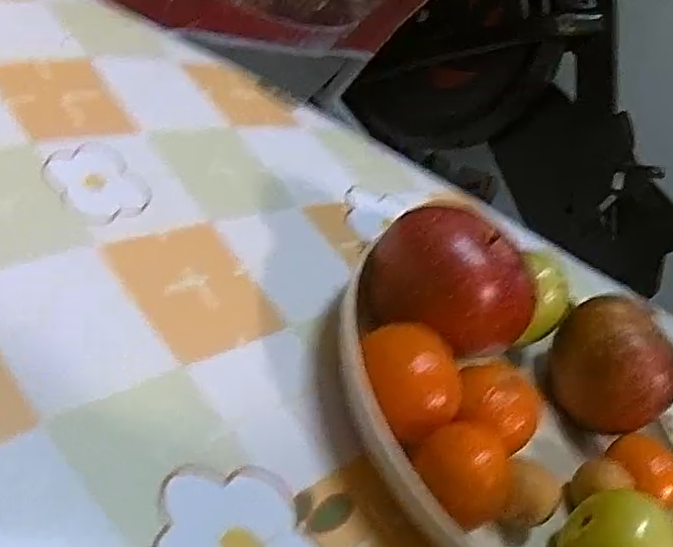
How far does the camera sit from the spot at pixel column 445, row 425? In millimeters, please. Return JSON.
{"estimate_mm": 240}

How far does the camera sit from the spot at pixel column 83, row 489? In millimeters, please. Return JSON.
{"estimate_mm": 184}

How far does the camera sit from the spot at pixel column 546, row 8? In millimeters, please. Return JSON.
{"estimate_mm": 1187}

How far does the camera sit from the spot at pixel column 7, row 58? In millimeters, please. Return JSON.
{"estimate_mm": 288}

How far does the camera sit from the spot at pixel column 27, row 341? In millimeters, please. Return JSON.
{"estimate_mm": 206}

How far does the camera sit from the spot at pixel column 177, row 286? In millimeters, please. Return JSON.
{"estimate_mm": 256}

